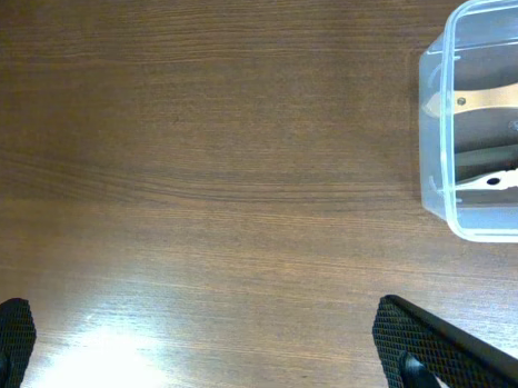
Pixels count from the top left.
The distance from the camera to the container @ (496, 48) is 350 mm.
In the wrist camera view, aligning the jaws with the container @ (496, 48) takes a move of 283 mm to the right and 43 mm up.
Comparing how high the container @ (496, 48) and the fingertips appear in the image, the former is higher.
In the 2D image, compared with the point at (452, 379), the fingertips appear higher.
